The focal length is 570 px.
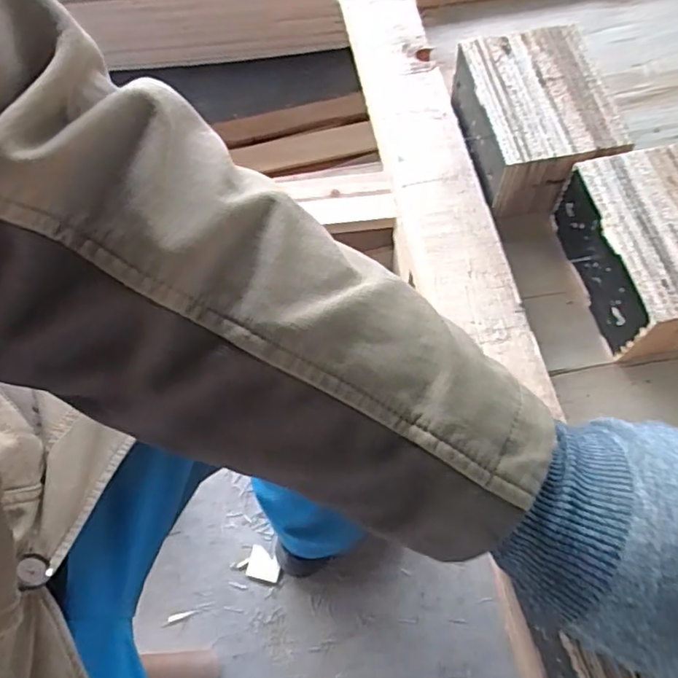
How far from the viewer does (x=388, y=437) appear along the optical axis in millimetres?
213

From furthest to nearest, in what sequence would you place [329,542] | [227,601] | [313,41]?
[313,41], [227,601], [329,542]

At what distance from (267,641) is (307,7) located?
111.6 cm

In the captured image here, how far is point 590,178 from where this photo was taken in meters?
0.365

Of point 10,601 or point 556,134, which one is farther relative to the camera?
point 556,134

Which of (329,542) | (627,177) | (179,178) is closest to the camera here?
(179,178)

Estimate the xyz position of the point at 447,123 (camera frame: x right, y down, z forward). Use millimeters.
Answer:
(86, -169, 447)

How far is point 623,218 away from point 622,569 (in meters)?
0.229

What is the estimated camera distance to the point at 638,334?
34.1 cm

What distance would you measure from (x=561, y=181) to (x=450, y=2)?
242mm

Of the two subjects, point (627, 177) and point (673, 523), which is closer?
point (673, 523)

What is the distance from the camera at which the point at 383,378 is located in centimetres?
21.2

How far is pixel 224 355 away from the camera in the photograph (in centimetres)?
20.1

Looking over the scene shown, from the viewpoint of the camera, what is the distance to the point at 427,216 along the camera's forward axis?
40.9 centimetres

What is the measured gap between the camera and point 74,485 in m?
0.352

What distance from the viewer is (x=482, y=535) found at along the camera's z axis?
220mm

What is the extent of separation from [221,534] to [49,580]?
0.608 meters

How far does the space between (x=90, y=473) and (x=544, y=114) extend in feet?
1.261

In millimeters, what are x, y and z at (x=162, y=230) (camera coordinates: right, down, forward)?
(-60, -37, 193)

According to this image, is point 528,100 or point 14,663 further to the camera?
point 528,100

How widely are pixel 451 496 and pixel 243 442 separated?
0.083 meters

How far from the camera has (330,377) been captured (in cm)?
20.7

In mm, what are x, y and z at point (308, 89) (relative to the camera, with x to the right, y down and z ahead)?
(-68, -563, 1283)
